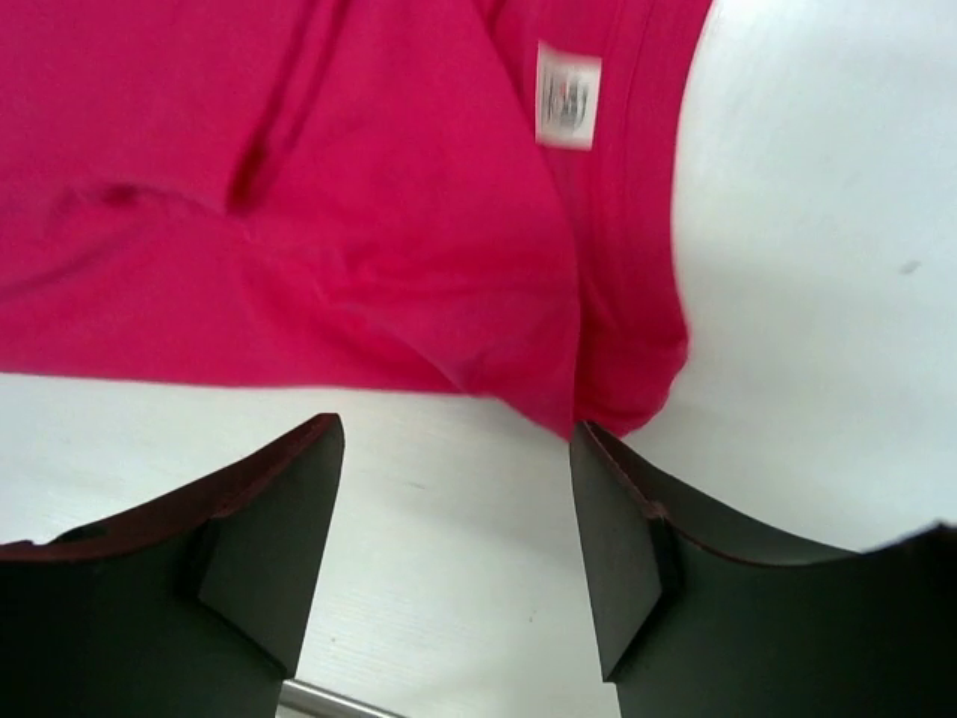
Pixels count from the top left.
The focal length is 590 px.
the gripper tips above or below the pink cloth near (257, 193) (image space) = below
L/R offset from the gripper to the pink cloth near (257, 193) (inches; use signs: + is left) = +3
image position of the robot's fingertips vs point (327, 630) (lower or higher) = higher
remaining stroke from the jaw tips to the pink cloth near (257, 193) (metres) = 0.12
